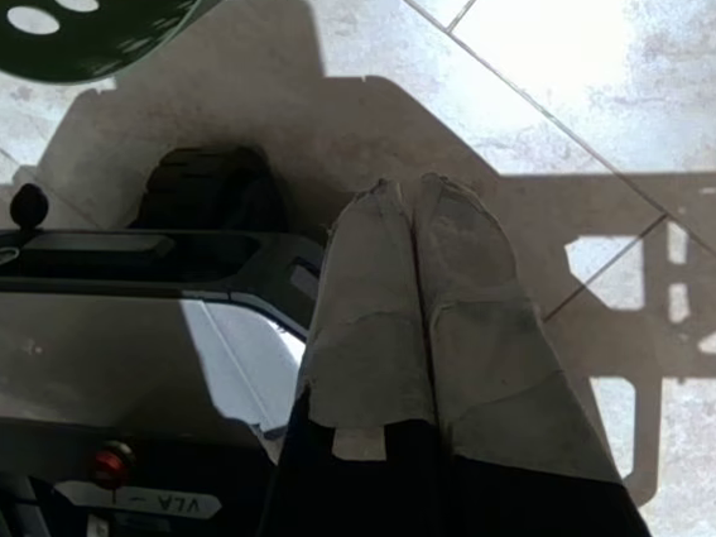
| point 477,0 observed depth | 54 cm |
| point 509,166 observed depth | 59 cm |
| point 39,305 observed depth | 45 cm |
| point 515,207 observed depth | 61 cm |
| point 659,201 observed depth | 58 cm |
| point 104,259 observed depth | 47 cm |
